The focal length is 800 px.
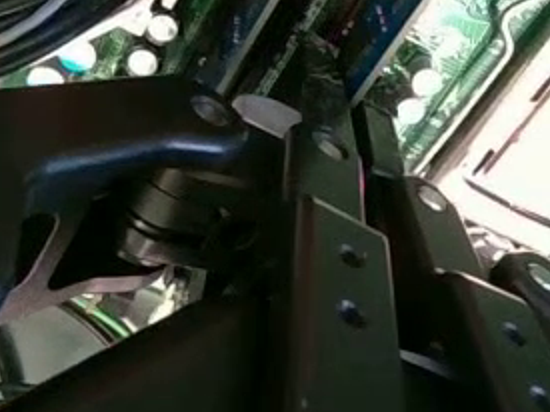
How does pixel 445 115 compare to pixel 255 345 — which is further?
pixel 445 115

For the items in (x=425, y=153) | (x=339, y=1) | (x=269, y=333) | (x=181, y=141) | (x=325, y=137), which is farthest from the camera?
(x=425, y=153)

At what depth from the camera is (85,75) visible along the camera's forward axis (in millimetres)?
165

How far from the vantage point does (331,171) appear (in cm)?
11.5

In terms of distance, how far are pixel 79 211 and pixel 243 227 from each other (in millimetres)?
25

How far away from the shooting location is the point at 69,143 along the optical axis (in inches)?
3.61

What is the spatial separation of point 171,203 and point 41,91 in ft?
0.075

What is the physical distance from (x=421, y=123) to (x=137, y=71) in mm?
65

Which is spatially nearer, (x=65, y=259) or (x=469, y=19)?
(x=65, y=259)

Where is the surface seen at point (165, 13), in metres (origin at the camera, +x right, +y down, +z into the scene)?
(-0.021, -0.037, 0.150)

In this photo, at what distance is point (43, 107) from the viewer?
0.311 ft

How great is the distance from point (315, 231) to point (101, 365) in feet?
0.103

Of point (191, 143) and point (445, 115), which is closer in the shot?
point (191, 143)

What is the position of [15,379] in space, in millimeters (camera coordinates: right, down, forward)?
(-77, 51, 238)

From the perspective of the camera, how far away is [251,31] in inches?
5.78

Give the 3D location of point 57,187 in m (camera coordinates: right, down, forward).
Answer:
(-0.025, -0.002, 0.090)

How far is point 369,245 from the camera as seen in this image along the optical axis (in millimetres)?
98

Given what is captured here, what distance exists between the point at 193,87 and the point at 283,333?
0.050 m

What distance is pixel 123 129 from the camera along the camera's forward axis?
0.099 metres

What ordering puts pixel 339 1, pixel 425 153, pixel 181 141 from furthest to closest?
1. pixel 425 153
2. pixel 339 1
3. pixel 181 141

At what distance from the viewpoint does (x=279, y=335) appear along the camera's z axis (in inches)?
3.13

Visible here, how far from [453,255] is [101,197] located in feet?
0.165

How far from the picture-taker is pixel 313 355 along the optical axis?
0.246 ft
